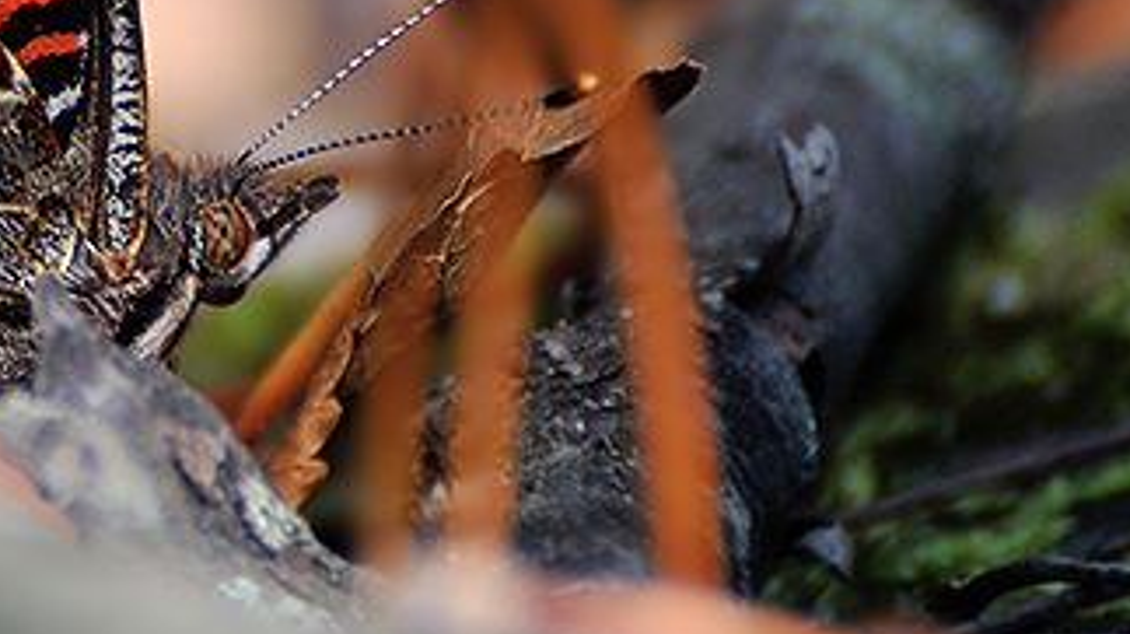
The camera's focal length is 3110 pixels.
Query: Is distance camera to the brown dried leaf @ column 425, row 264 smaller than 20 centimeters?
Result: yes
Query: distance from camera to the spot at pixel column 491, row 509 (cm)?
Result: 8.1 centimeters
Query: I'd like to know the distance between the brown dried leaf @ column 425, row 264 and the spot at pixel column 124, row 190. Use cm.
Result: 1.9 centimeters
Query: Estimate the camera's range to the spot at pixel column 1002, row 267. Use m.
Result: 0.098 meters
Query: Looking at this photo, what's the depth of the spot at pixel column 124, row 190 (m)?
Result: 0.099 meters
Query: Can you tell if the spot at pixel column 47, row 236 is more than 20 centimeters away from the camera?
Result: no
